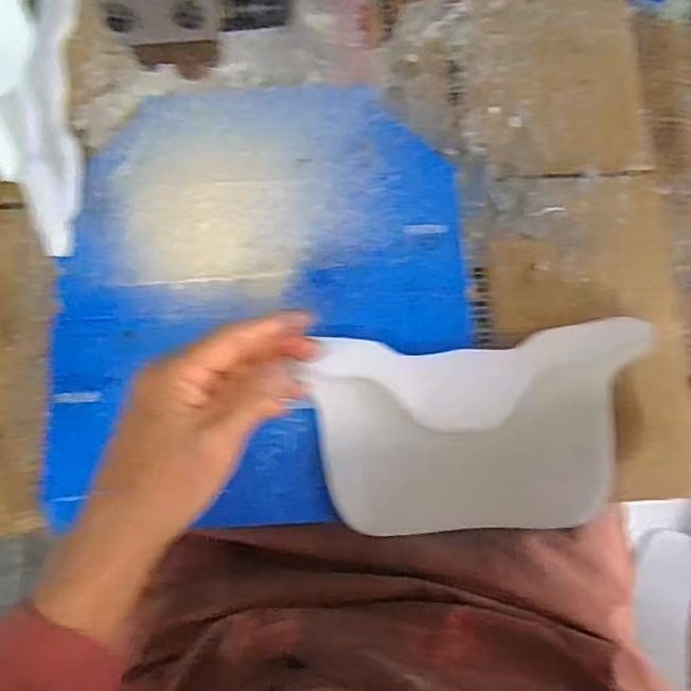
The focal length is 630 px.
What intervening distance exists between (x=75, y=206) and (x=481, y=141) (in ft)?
0.989

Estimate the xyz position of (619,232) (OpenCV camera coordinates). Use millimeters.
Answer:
(203, -84, 466)

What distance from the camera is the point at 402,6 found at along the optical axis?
0.508 meters

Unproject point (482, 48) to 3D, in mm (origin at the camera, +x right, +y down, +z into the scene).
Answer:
(110, -238, 502)

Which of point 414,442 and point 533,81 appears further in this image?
point 533,81

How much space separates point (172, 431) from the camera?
0.295 metres

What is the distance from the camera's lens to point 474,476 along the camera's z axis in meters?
0.439

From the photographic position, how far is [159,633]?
0.471m

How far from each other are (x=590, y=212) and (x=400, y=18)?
21.9 cm

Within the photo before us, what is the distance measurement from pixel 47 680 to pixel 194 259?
284 mm

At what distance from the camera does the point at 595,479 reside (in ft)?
1.372

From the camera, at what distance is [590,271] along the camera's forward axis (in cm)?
45.6

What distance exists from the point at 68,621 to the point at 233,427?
0.110 m

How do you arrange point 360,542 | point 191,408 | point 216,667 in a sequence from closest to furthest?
1. point 191,408
2. point 216,667
3. point 360,542

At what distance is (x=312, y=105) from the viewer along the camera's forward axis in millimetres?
486

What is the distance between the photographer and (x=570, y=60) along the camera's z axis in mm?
499

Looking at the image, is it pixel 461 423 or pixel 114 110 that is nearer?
pixel 461 423

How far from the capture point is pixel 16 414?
17.64 inches

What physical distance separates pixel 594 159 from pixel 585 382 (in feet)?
0.590

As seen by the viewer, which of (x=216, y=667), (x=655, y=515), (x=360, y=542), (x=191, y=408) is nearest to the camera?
(x=191, y=408)

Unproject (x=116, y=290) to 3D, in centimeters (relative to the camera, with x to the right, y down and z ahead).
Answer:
(-16.6, -3.9, 45.3)

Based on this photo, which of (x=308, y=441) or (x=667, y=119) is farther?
(x=667, y=119)

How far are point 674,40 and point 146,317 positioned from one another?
48.3cm
